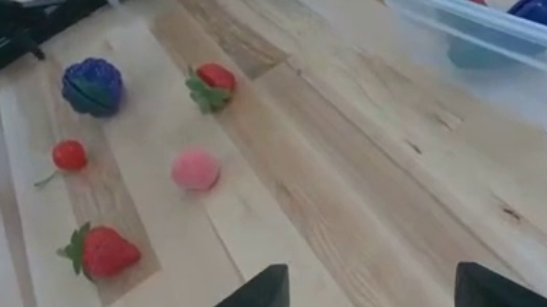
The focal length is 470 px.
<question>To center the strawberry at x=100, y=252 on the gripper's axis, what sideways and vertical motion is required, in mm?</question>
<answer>160 mm left, then 84 mm down.</answer>
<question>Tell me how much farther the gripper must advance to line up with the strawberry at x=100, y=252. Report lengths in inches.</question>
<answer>7.0 in.</answer>
